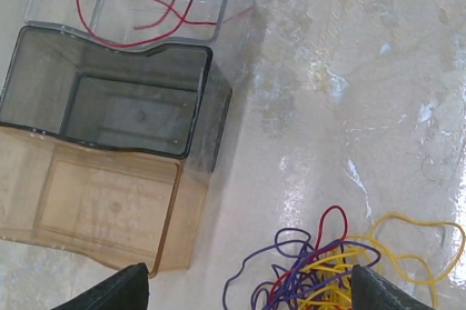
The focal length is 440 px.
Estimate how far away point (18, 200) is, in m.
0.356
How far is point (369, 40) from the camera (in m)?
0.338
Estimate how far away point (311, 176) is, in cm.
33.3
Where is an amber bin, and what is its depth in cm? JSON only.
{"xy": [122, 209], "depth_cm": 36.1}
